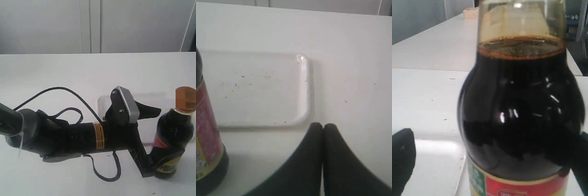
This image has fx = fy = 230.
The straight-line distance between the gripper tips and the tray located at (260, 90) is 277mm.
